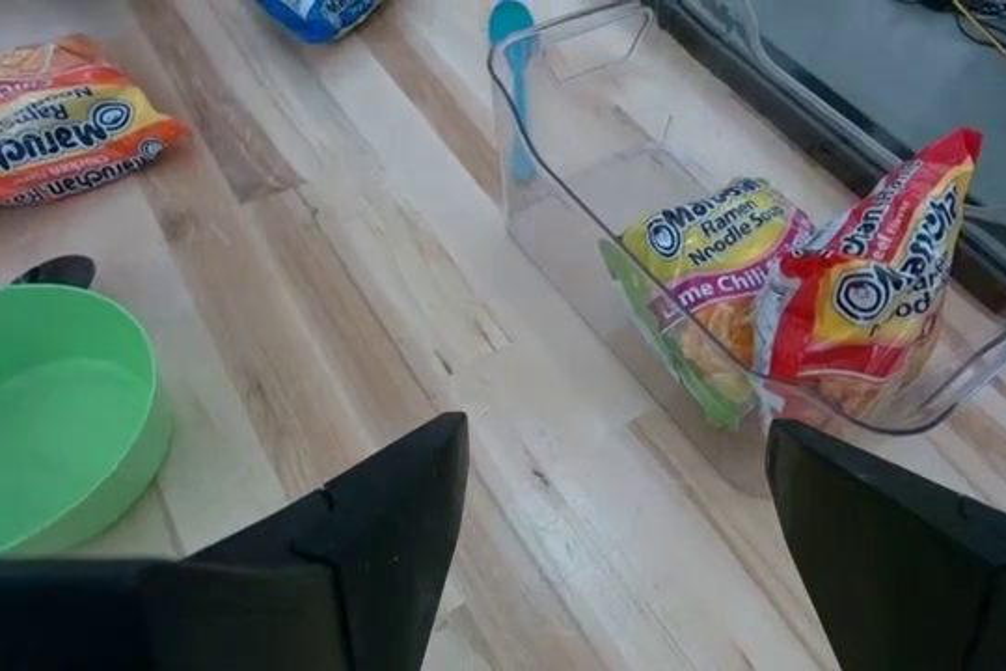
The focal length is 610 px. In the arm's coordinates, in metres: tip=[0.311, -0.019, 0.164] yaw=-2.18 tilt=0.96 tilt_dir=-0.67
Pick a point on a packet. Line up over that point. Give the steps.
Packet: pixel (69, 129)
Spot straight below the gripper: (547, 617)
Gap right in the picture ≈ -0.276 m
Gap up in the picture ≈ 0.238 m
Picture right, in the arm's axes = (cos(yaw), sin(yaw)) = (cos(-2.18), sin(-2.18)) = (-0.572, -0.820)
Picture up, in the arm's axes = (-sin(yaw), cos(yaw)) = (0.820, -0.572)
Move = gap right · picture right + gap up · picture up = -0.276 · (-0.572, -0.820) + 0.238 · (0.820, -0.572) = (0.353, 0.090) m
Target = tip + move = (0.311, -0.019) + (0.353, 0.090) = (0.664, 0.071) m
Length of the move = √(0.353² + 0.090²) = 0.364 m
Lined up to begin with (within 0.02 m)? 0.364 ≥ 0.02, so no
